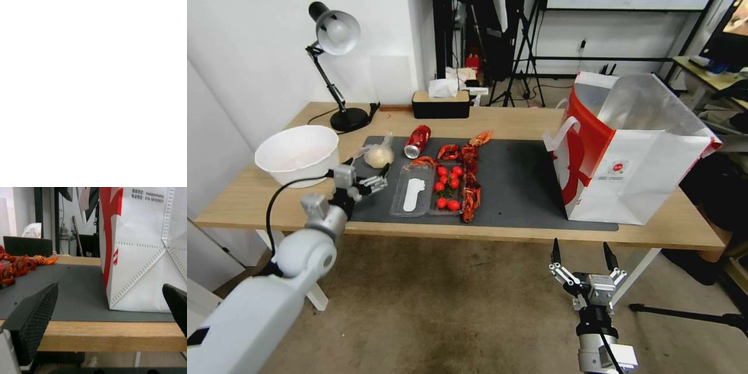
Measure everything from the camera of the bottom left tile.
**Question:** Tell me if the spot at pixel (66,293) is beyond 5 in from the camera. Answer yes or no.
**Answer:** yes

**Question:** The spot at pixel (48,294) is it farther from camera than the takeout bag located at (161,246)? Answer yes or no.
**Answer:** no

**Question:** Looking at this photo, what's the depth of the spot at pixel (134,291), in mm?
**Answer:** ~231 mm

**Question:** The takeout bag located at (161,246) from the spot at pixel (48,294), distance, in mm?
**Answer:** ~206 mm

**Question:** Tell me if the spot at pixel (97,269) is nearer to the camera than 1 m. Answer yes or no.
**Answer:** yes

